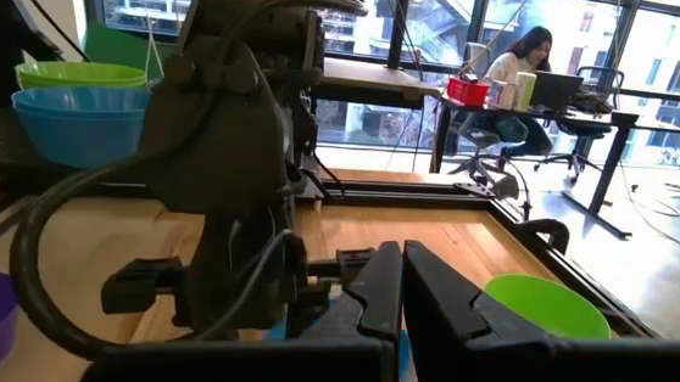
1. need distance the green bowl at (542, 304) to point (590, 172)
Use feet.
I'd say 12.8 ft.
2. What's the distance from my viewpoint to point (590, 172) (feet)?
The depth is 11.9 ft.
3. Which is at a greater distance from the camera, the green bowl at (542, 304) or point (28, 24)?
point (28, 24)
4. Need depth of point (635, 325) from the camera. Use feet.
The depth is 1.3 ft.
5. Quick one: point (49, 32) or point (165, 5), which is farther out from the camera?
Point (165, 5), by depth.
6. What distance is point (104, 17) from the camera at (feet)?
The camera is 10.6 ft from point (104, 17).
